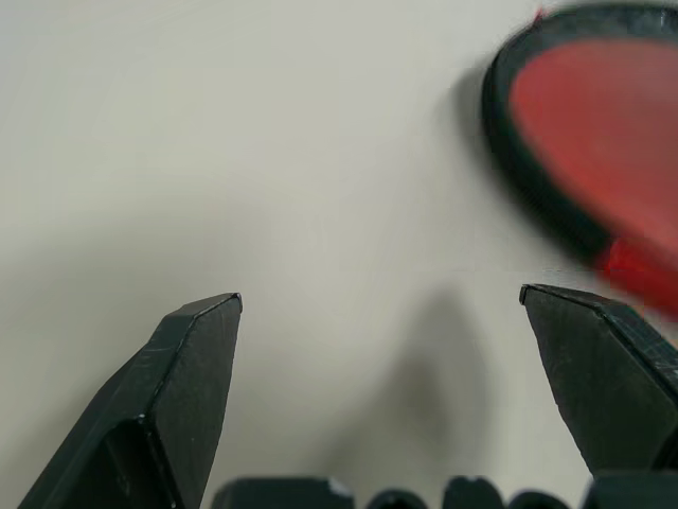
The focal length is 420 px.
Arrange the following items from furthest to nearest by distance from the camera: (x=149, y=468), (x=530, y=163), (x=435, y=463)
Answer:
(x=530, y=163)
(x=435, y=463)
(x=149, y=468)

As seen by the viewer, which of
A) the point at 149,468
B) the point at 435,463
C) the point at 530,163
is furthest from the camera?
the point at 530,163

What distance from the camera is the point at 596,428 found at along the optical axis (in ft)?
0.242

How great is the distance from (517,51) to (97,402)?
20.7 cm

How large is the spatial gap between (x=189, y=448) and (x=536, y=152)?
0.148m

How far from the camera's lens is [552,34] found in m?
0.199

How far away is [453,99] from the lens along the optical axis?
193 mm

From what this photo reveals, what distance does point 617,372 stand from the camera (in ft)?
0.226

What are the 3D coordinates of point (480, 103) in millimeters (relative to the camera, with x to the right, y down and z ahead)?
(64, -69, 187)

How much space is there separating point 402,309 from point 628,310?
68 millimetres

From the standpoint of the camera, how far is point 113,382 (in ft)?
0.208

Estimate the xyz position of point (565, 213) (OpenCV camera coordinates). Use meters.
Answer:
(0.078, -0.015, 0.143)

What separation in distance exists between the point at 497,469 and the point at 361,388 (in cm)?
4.1

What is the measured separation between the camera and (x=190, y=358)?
71 millimetres

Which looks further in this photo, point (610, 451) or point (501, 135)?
point (501, 135)

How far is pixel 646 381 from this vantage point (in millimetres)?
63

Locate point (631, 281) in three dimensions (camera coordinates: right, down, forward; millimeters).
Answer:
(96, 8, 135)

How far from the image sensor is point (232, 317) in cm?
9.8

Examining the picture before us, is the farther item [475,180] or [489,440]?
[475,180]

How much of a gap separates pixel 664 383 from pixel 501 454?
60mm

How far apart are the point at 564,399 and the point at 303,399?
0.066 metres

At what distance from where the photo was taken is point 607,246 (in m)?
0.136
